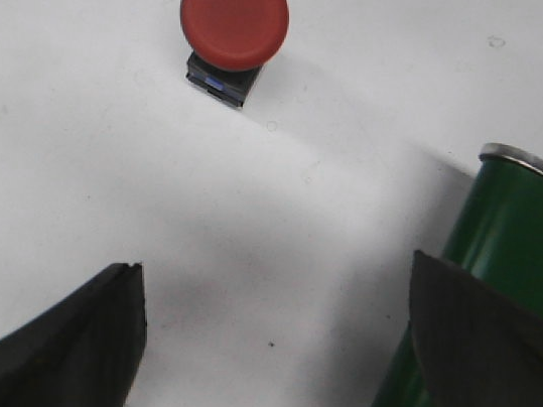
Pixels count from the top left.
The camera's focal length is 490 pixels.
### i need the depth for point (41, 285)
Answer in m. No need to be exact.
0.24 meters, roughly.

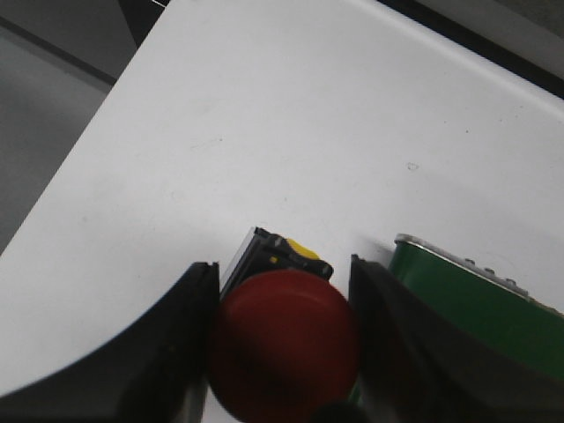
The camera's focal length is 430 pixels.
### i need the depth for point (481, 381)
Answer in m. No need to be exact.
0.07 meters, roughly.

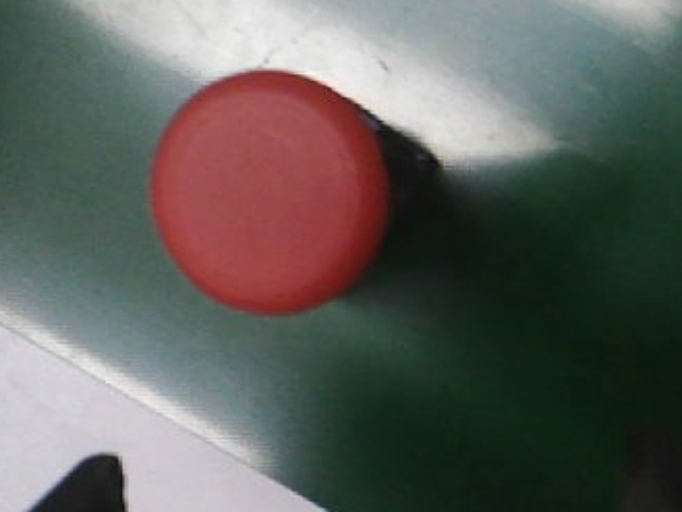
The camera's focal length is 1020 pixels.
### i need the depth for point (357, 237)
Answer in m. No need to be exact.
0.14 meters, roughly.

